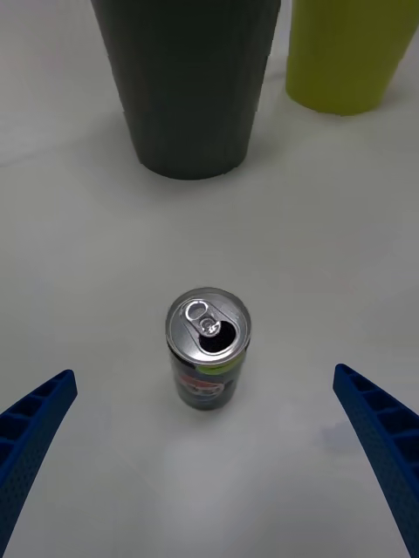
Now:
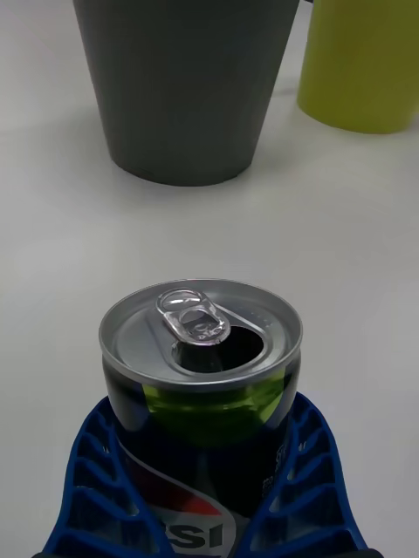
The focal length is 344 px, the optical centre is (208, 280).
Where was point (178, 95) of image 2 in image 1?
[187, 119]
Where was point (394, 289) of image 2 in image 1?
[347, 250]
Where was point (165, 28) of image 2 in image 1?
[175, 77]
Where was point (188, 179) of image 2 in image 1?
[197, 174]
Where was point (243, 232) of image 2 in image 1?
[241, 214]
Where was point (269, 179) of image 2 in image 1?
[260, 167]
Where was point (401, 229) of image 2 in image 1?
[359, 203]
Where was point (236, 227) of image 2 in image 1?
[235, 210]
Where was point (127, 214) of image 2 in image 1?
[156, 206]
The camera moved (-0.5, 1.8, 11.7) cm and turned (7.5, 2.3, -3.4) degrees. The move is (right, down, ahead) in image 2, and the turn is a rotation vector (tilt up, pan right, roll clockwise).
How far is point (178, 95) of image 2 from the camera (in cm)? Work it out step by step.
Same point in image 1: (187, 119)
Lens distortion: small
Corrected for the turn = (187, 119) rotated by (-7.5, -2.3, 3.4) degrees = (182, 169)
Shift in y = 169 - 95 = 74 px
Pixels from centre = 169 - 280 = -111 px
Depth = (focal length * move down - pixels from centre * move ahead) / shift = (344 * 1.8 - (-111) * 11.7) / 74 = (619.2 - (-1298.7)) / 74 = 1917.9 / 74 = 25.9 cm
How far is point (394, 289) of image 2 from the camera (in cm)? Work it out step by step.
Same point in image 1: (347, 250)
Lens distortion: small
Corrected for the turn = (347, 250) rotated by (-7.5, -2.3, 3.4) degrees = (331, 303)
Shift in x = 331 - 394 = -63 px
Pixels from centre = 331 - 208 = 123 px
Depth = (focal length * move right - pixels from centre * move ahead) / shift = (344 * (-0.5) - 123 * 11.7) / (-63) = (-172 - 1439.1) / (-63) = -1611.1 / (-63) = 25.6 cm
